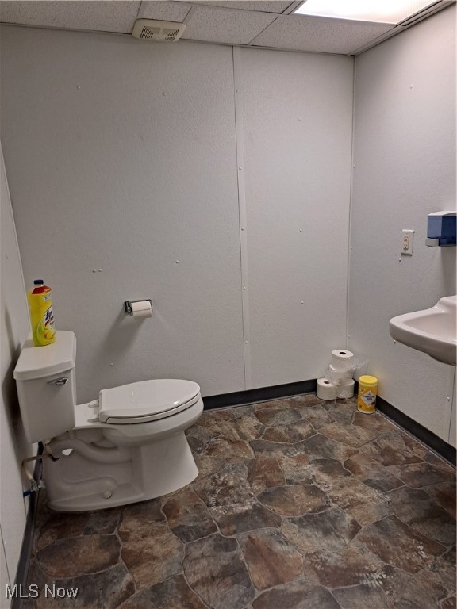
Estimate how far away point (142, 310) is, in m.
2.292
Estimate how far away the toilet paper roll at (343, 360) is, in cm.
276.6
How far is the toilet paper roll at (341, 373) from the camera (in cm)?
279.6
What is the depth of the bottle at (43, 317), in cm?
187.5
